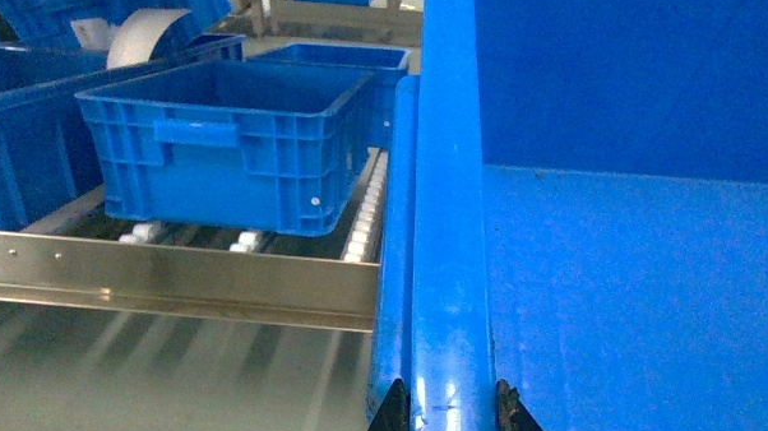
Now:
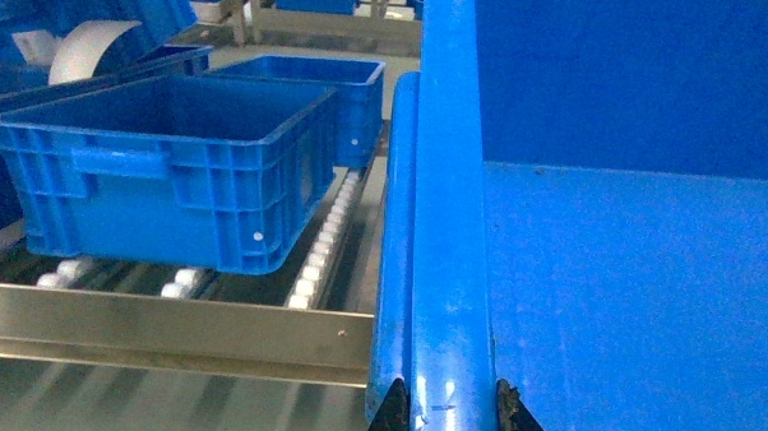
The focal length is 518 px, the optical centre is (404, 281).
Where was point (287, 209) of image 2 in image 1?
[338, 179]
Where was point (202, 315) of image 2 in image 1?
[267, 268]
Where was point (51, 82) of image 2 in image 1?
[110, 66]
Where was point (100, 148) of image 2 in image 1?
[179, 120]
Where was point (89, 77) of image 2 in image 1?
[146, 61]
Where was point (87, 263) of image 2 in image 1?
[157, 226]
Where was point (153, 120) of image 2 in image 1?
[203, 101]
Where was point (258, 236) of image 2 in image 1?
[315, 201]
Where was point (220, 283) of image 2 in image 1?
[277, 245]
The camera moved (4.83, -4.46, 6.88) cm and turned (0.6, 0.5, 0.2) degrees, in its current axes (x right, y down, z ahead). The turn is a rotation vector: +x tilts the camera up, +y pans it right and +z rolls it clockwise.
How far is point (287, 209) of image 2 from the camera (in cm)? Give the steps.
Match in image 1: (338, 179)
Lens distortion: small
Without the rotation = (338, 179) rotated by (-0.6, -0.5, -0.2) degrees = (333, 185)
Shift in x = 333 - 287 = 46 px
Pixels from centre = 333 - 404 = -71 px
Depth = (focal length × move right - pixels from centre × move ahead) / shift = (518 × 4.83 - (-71) × 6.88) / 46 = (2501.94 - (-488.48)) / 46 = 2990.42 / 46 = 65.0 cm
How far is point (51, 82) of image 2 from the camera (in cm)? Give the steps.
Match in image 1: (110, 66)
Lens distortion: small
Without the rotation = (110, 66) rotated by (-0.6, -0.5, -0.2) degrees = (105, 72)
Shift in x = 105 - 51 = 54 px
Pixels from centre = 105 - 404 = -299 px
Depth = (focal length × move right - pixels from centre × move ahead) / shift = (518 × 4.83 - (-299) × 6.88) / 54 = (2501.94 - (-2057.12)) / 54 = 4559.06 / 54 = 84.4 cm
